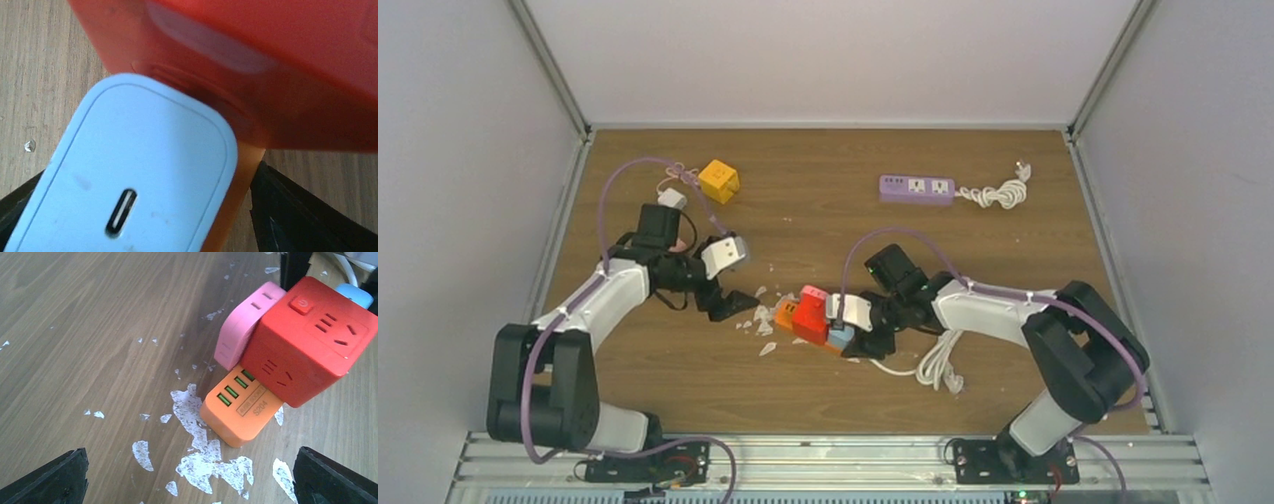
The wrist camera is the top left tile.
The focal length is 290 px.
Q1. How far sideways must you move the gripper to be aligned with the blue plug at column 134, row 186, in inches?
A1. 0.2in to the left

